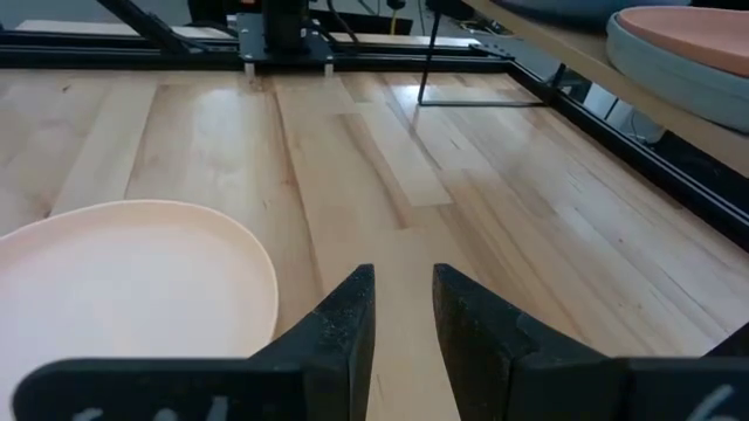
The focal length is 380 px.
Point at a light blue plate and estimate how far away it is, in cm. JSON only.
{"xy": [708, 91], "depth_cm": 16.6}
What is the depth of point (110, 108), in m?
0.392
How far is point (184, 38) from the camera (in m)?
0.480
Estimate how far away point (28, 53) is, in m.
0.432
